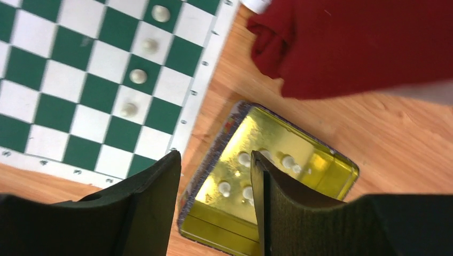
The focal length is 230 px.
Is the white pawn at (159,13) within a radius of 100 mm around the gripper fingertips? no
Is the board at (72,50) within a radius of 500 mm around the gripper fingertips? yes
